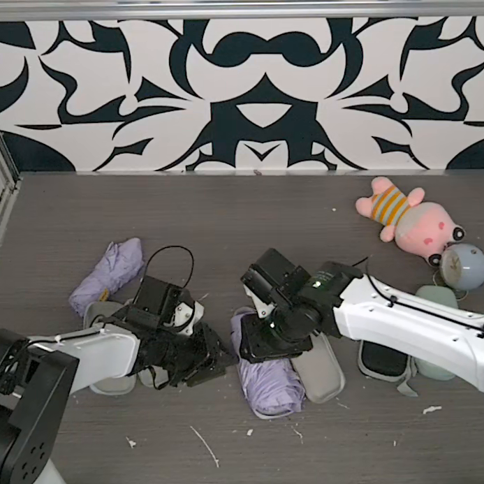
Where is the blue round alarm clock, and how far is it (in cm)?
(464, 267), 97.4 cm
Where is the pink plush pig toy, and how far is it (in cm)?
(422, 228), 104.9 cm
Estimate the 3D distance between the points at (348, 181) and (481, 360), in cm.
80.5
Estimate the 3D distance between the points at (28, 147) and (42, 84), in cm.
18.4
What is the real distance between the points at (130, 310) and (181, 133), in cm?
53.5
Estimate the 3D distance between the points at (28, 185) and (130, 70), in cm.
38.0
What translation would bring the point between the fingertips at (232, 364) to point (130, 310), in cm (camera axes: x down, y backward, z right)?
-11.4, 13.6, -14.6
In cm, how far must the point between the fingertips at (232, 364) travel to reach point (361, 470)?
26.0
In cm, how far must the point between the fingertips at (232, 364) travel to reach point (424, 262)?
44.9
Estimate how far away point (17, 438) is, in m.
0.462
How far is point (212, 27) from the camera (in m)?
1.000
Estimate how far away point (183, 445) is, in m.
0.851
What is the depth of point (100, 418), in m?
0.883
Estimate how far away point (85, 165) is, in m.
1.251
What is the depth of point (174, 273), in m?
0.853
